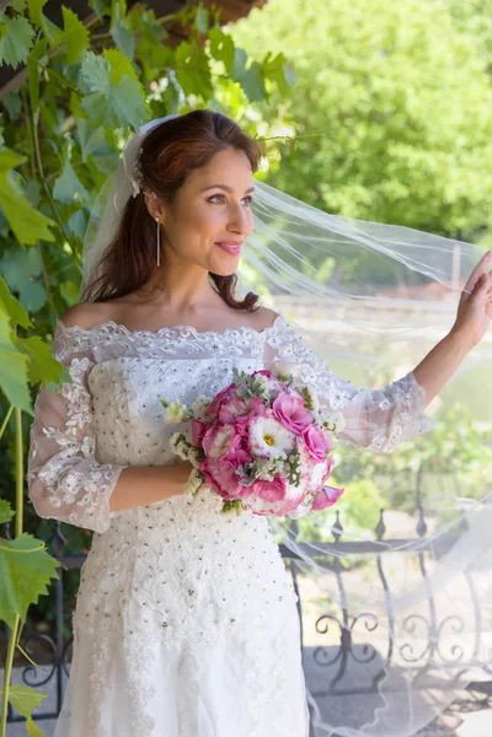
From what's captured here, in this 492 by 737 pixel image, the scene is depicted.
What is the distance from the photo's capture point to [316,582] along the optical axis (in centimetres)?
293

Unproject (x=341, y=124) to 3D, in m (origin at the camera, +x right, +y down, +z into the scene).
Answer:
(1.82, -4.66, 19.81)

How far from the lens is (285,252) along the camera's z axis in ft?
9.45

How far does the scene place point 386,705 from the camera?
9.37 feet

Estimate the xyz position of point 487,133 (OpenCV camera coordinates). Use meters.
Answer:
(4.27, -4.16, 18.31)

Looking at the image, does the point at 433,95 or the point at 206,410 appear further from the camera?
the point at 433,95

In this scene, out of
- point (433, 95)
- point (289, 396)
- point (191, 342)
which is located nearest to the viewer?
point (289, 396)

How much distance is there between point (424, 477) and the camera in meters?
2.87

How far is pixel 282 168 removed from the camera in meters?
18.9

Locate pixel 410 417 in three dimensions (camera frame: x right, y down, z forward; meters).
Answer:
(0.40, 0.12, 2.52)

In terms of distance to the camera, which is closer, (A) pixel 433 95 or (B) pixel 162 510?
(B) pixel 162 510

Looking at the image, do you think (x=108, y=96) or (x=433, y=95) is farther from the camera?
(x=433, y=95)

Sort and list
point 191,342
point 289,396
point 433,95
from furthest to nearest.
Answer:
point 433,95, point 191,342, point 289,396

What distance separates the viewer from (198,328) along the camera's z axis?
99.0 inches

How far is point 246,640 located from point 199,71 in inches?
75.2

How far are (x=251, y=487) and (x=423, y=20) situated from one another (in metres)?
18.4

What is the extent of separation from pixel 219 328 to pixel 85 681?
0.88 metres

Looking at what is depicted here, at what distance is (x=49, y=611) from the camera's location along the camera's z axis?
5.67 m

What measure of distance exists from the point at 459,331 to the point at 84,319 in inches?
35.2

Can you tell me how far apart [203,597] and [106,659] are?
0.25m

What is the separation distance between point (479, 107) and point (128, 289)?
16981 millimetres

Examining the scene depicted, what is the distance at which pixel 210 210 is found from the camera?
236cm

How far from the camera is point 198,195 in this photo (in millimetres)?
2383
